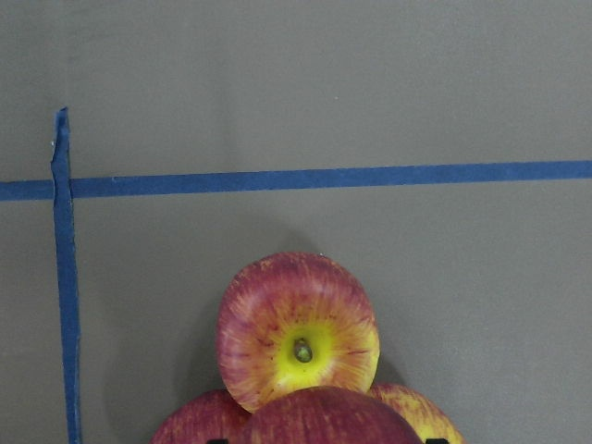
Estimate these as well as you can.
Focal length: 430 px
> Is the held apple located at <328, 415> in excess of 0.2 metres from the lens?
no
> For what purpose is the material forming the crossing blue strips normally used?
It is adhesive tape, normally used for marking, masking or sticking to surfaces.
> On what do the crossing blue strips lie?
A grey surface
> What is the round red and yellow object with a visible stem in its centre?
An apple
